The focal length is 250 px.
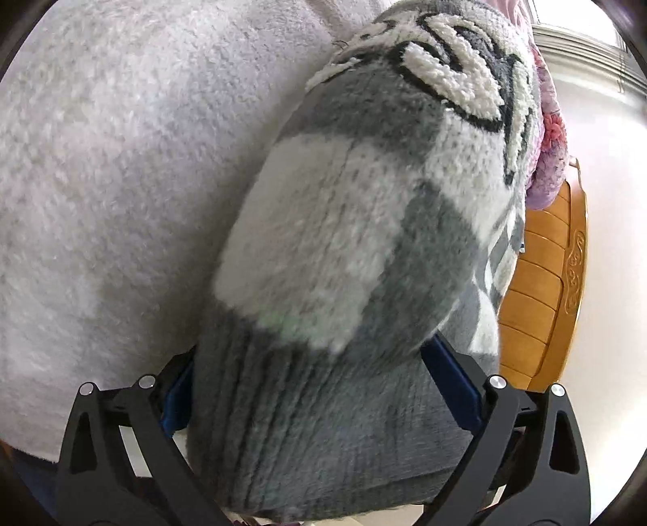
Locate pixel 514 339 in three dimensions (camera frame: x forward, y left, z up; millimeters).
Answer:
(900, -933, -386)

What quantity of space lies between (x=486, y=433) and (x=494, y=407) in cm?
1.3

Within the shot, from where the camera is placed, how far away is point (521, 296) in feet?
3.093

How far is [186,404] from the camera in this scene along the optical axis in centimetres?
6.7

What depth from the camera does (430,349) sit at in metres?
0.094

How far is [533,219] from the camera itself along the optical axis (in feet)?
3.220

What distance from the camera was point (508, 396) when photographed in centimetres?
5.6

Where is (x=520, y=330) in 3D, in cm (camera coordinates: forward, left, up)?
(89.2, -96.4, -34.5)

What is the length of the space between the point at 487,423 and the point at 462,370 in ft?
0.091

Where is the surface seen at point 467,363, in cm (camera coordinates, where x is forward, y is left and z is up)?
(7.9, -5.6, -4.0)

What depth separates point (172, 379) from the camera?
2.59 inches

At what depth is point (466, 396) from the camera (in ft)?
0.223

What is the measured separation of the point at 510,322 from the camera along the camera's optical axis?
94.2 cm

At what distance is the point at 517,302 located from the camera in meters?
0.947
